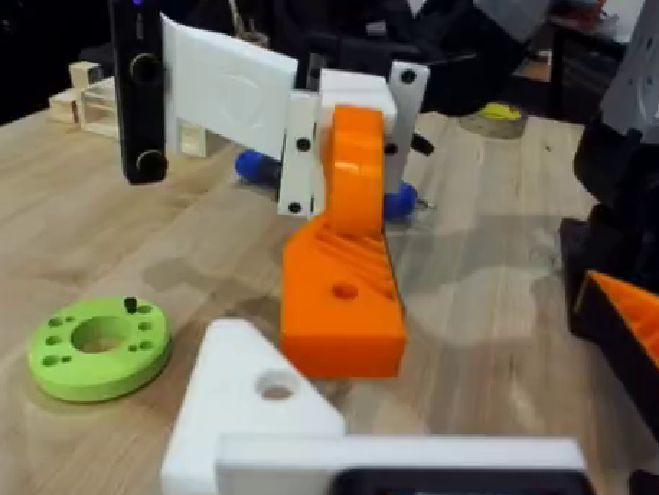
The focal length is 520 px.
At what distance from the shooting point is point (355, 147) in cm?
19.7

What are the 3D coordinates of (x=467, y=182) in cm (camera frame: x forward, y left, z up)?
(66.0, -17.5, 8.2)

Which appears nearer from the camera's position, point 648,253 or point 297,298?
point 297,298

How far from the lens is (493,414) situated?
13.93 inches

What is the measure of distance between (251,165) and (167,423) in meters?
0.328

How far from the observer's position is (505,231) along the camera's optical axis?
1.846ft

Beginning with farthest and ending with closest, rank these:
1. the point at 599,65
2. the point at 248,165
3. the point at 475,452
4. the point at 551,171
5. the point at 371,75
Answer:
the point at 599,65
the point at 551,171
the point at 248,165
the point at 371,75
the point at 475,452

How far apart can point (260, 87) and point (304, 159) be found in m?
0.052

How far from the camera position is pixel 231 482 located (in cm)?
12.1

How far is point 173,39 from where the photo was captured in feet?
1.022

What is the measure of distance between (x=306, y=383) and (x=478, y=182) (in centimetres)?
57.6

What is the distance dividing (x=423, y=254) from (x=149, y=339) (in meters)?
0.269

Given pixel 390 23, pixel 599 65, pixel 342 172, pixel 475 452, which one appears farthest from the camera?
pixel 599 65

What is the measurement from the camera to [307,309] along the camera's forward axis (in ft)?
0.533

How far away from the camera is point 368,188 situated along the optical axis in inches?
7.63

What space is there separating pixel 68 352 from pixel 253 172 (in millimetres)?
302

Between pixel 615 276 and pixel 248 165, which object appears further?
pixel 248 165

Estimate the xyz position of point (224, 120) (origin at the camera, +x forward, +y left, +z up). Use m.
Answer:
(0.316, 0.063, 0.076)

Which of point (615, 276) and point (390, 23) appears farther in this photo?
point (615, 276)

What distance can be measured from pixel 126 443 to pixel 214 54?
0.233 metres

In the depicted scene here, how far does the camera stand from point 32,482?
0.949ft

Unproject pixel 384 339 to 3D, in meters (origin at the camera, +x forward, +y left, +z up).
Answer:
(0.156, -0.016, -0.028)

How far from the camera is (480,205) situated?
610 mm
